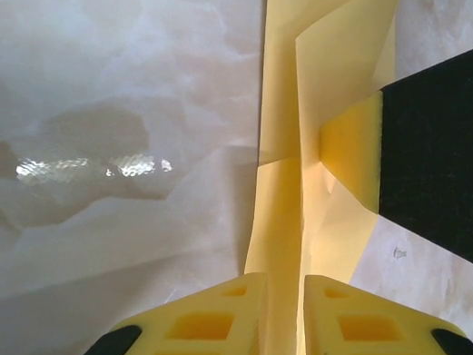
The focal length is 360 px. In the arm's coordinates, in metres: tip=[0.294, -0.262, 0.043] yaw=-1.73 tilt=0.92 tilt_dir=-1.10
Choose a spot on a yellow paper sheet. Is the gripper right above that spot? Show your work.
Yellow paper sheet: pixel (331, 6)
Going straight down, the gripper lands at: (220, 268)
Offset right in the image ≈ 0.054 m
Offset up in the image ≈ 0.103 m
Image right, in the arm's axes = (cos(yaw), sin(yaw)) = (cos(-1.73), sin(-1.73)) = (-0.159, -0.987)
Image up, in the arm's axes = (-sin(yaw), cos(yaw)) = (0.987, -0.159)
Move = offset right × image right + offset up × image up = 0.054 × (-0.159, -0.987) + 0.103 × (0.987, -0.159) = (0.093, -0.070) m
New position = tip + move = (0.294, -0.262) + (0.093, -0.070) = (0.387, -0.332) m
Distance to move = √(0.093² + (-0.070)²) = 0.116 m
Lined up (within 0.02 m)? 0.116 ≥ 0.02, so no
